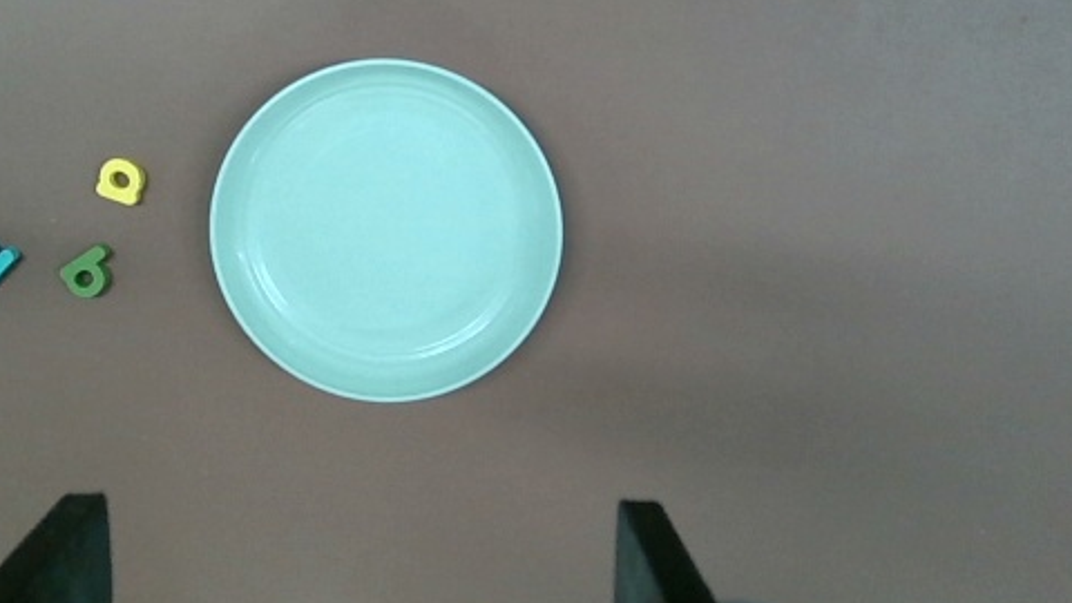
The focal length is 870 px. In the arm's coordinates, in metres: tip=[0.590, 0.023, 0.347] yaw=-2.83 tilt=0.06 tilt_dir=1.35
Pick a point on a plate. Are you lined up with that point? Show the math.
Plate: pixel (385, 217)
Where the gripper would land: (422, 207)
Offset right in the image ≈ -0.022 m
Offset up in the image ≈ -0.007 m
Image right, in the arm's axes = (cos(yaw), sin(yaw)) = (cos(-2.83), sin(-2.83)) = (-0.952, -0.307)
Image up, in the arm's axes = (-sin(yaw), cos(yaw)) = (0.307, -0.952)
Move = offset right × image right + offset up × image up = -0.022 × (-0.952, -0.307) + (-0.007) × (0.307, -0.952) = (0.019, 0.013) m
Target = tip + move = (0.590, 0.023) + (0.019, 0.013) = (0.609, 0.036) m
Distance to move = √(0.019² + 0.013²) = 0.023 m
Lined up (within 0.02 m)? 0.023 ≥ 0.02, so no
